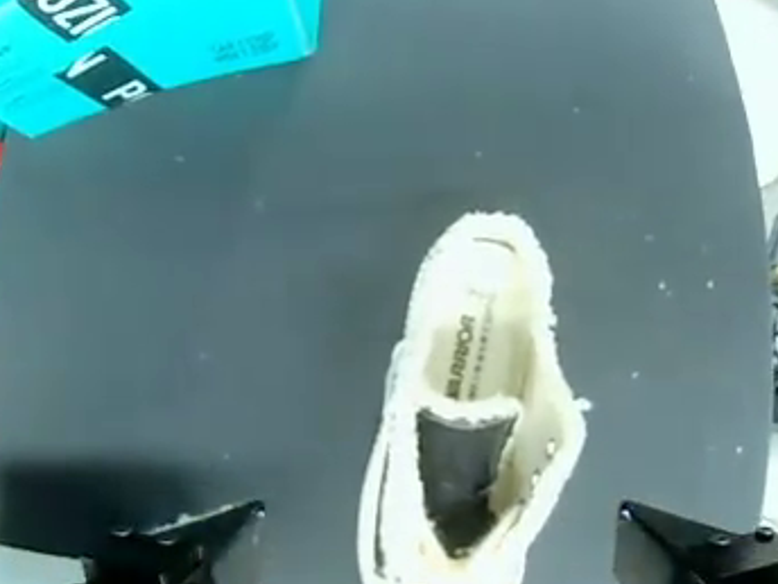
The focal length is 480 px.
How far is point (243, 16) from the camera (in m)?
0.230
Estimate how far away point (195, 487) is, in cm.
28.2
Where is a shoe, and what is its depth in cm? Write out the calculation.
Pixel: (480, 435)
Edge pixels: (382, 419), (574, 461)
Size in the image = √((574 − 382)² + (461 − 419)²) = 197 px
True size ≈ 8.5 cm
Depth = focal length × true size ÷ size in the image = 480 × 8.5 ÷ 197 = 20.7 cm
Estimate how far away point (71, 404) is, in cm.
27.8
